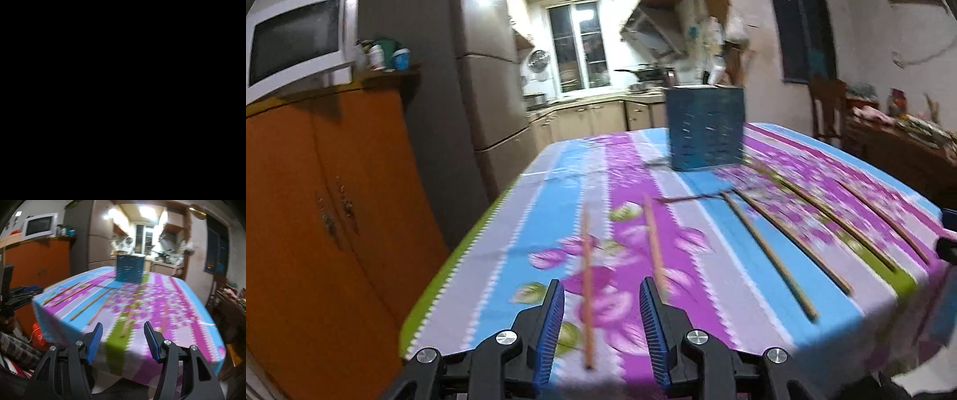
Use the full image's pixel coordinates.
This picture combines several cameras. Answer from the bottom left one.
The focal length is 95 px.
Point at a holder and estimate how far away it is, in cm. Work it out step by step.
Pixel: (130, 270)
Edges: (116, 267), (143, 270)
Size in the image = √((143 − 116)² + (270 − 267)²) = 27 px
Real size ≈ 13.6 cm
Depth = focal length × real size ÷ size in the image = 95 × 13.6 ÷ 27 = 47.9 cm
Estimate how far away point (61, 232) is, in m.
0.66
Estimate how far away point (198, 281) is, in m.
1.28
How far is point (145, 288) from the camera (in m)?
0.43
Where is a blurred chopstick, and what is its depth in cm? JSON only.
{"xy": [128, 323], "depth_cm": 22.2}
